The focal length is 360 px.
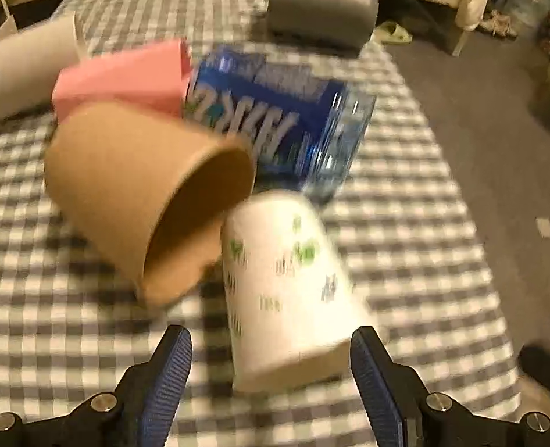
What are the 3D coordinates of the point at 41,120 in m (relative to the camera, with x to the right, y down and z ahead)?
(-0.193, -0.089, 0.244)

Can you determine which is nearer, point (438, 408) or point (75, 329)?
point (438, 408)

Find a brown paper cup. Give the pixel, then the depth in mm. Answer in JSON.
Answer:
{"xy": [155, 199], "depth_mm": 129}

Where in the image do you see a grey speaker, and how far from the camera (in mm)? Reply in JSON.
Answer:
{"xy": [320, 11], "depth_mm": 288}

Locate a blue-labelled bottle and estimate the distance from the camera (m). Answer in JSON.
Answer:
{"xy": [283, 121], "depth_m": 0.195}

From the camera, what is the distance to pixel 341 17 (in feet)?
0.951

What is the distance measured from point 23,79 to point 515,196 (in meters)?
1.233

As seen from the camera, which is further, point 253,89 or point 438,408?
point 253,89

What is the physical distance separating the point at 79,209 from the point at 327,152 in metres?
0.139

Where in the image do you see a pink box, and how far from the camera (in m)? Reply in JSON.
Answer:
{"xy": [120, 86], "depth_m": 0.201}

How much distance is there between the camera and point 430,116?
1082 millimetres

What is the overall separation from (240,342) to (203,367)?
0.052 metres

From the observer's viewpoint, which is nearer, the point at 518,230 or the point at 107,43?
the point at 107,43

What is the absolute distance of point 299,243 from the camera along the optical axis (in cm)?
15.1

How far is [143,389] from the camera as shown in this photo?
0.256 ft

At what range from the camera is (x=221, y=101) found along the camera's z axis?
0.200 meters

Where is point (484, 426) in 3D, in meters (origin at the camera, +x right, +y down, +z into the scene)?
(0.051, 0.048, 0.065)

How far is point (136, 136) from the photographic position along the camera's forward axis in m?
0.147

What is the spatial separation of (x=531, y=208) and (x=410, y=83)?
609 mm

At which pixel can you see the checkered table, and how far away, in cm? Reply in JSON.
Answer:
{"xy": [50, 321], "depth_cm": 17.2}

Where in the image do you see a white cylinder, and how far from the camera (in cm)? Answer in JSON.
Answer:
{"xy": [21, 68], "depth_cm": 20.5}

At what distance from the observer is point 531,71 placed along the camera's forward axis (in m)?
1.515

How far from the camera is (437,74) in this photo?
123.7cm
